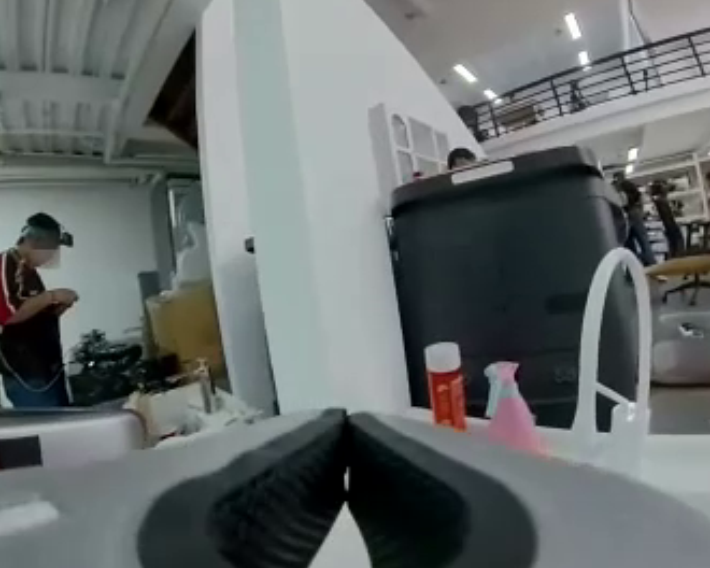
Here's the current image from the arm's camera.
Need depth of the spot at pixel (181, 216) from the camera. About 215.0 cm from the camera.
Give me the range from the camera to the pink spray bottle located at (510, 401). Around 48.4 cm.
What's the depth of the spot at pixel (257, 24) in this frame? About 63.9 cm from the camera.
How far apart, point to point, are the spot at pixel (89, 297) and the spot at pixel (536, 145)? Straight line: 663.2 cm.
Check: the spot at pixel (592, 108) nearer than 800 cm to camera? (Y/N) Y
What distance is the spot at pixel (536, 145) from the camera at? Estimated at 476.9 cm.
